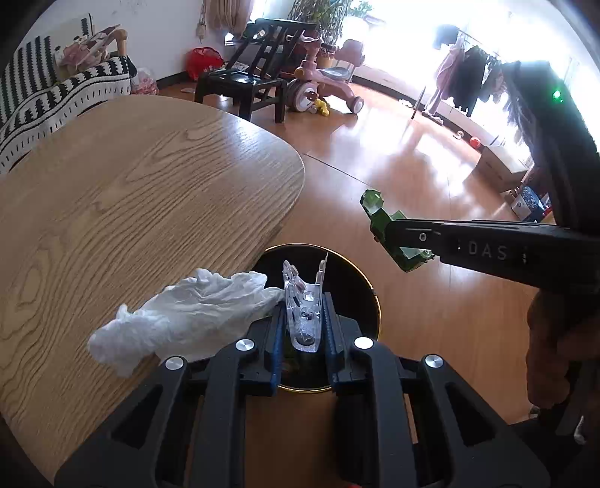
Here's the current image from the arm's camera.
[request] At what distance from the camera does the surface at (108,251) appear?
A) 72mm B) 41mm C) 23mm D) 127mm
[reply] D)
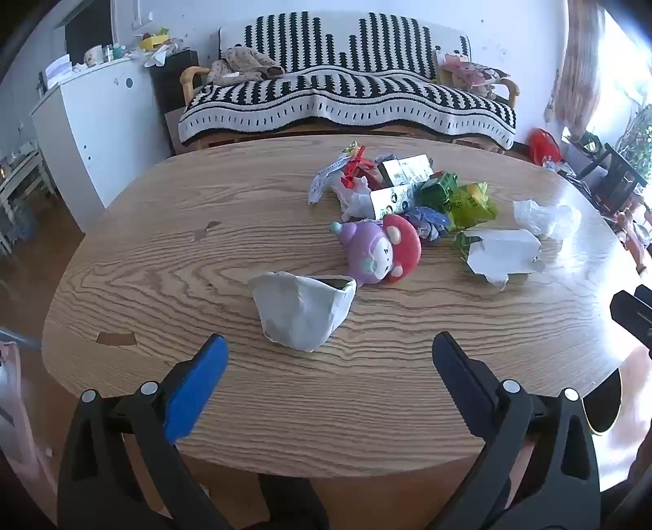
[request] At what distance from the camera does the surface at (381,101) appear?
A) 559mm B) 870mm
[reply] B)
